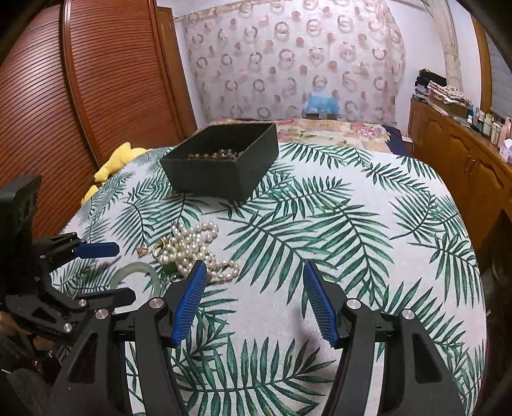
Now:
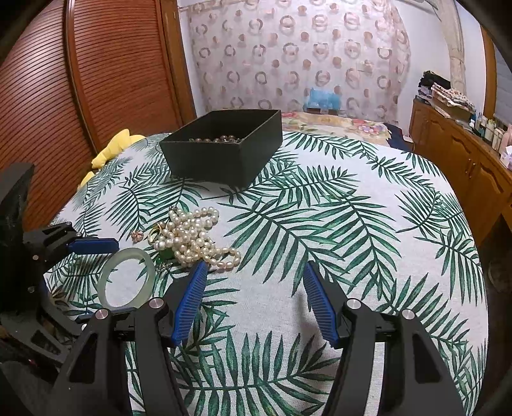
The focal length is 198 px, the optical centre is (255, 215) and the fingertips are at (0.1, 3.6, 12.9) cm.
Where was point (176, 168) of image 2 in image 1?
[177, 184]
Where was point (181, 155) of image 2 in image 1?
[181, 171]
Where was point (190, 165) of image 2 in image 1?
[190, 181]
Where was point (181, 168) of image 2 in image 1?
[182, 184]
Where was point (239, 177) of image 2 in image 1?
[237, 191]
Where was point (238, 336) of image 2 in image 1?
[237, 342]
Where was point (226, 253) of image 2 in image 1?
[226, 265]
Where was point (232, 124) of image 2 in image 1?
[229, 138]
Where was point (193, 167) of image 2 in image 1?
[193, 182]
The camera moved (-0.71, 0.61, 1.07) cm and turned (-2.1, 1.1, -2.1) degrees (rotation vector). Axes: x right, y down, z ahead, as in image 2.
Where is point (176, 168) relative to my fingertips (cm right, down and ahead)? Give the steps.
Same point in image 1: (177, 184)
Lens distortion: small
Without the rotation = (177, 184) rotated by (2.1, -1.1, 2.1) degrees = (173, 173)
Parallax in y = 173 - 168 = 5 px, too small to triangulate
Estimated depth: about 25.2 cm
Right of the camera: about -10.9 cm
Down from the camera: about -6.6 cm
Offset = (right, down, depth) - fingertips = (-10.9, -6.6, 25.2) - (0.1, 3.6, 12.9) = (-11.0, -10.2, 12.3) cm
If I closed now, would that point be between the fingertips? no
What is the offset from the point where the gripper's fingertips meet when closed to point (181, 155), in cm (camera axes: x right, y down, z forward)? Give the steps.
Same point in image 1: (181, 171)
Lens distortion: small
Without the rotation = (181, 171) rotated by (2.1, -1.1, 2.1) degrees = (178, 160)
Parallax in y = 160 - 155 = 5 px, too small to triangulate
Estimated depth: about 22.8 cm
Right of the camera: about -9.3 cm
Down from the camera: about -7.7 cm
Offset = (right, down, depth) - fingertips = (-9.3, -7.7, 22.8) - (0.1, 3.6, 12.9) = (-9.4, -11.3, 9.9) cm
If I closed now, would that point be between the fingertips? no
